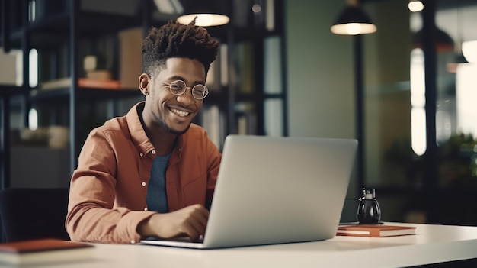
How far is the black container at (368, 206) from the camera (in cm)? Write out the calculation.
Edges: (368, 187), (368, 224)
Actual size ≈ 10.8 cm
Size in the image = 224 - 187 = 37 px
Focal length ≈ 720 px
Distance = focal length * actual size / size in the image = 720 * 10.8 / 37 = 210.2 cm
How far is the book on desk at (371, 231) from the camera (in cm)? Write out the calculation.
Edges: (337, 230), (415, 230)
Actual size ≈ 20.8 cm
Size in the image = 415 - 337 = 78 px
Distance = focal length * actual size / size in the image = 720 * 20.8 / 78 = 192.0 cm
